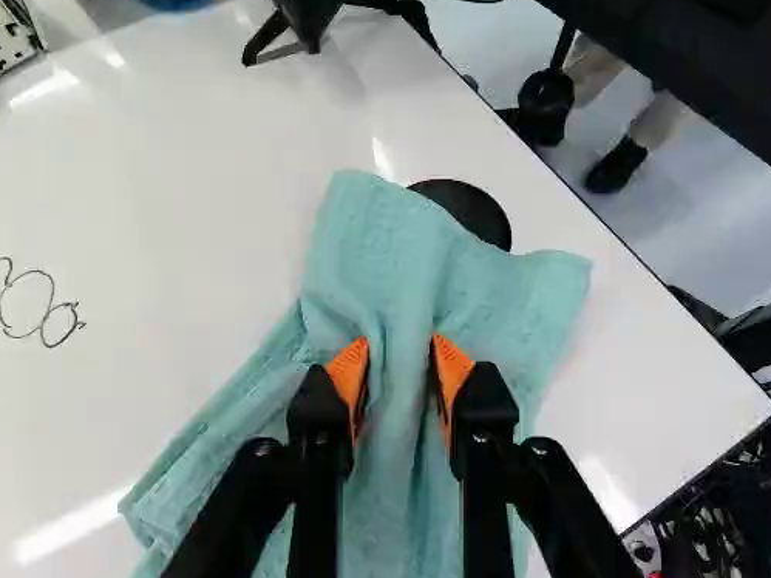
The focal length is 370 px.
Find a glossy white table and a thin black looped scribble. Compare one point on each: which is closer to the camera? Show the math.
Glossy white table: at (184, 227), depth ~ 25.4 cm
Thin black looped scribble: at (42, 308), depth ~ 23.0 cm
Comparison: 23.0 < 25.4
Closer to the camera: thin black looped scribble
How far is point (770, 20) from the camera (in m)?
0.221
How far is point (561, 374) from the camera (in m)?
0.205
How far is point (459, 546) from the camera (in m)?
0.160
